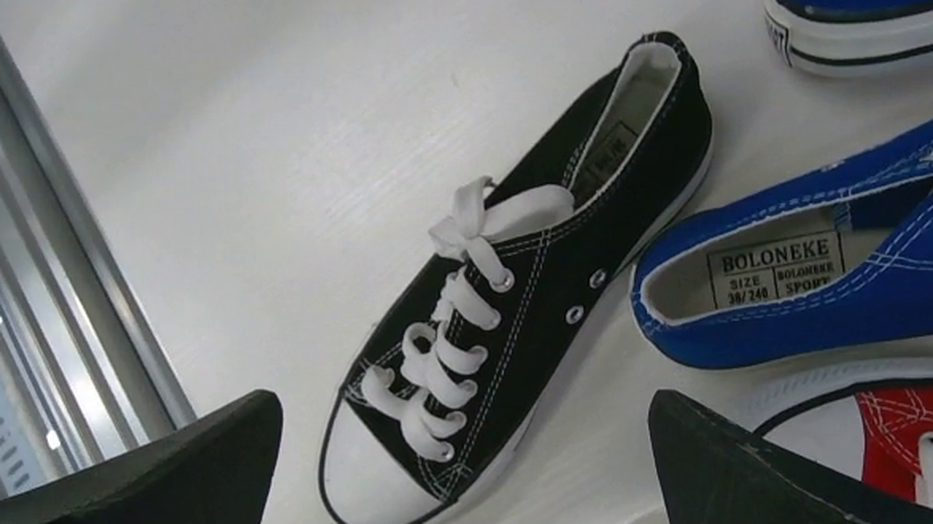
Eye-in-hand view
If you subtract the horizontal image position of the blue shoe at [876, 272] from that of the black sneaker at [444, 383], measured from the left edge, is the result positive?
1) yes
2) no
2
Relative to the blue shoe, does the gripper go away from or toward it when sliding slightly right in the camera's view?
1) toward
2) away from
1
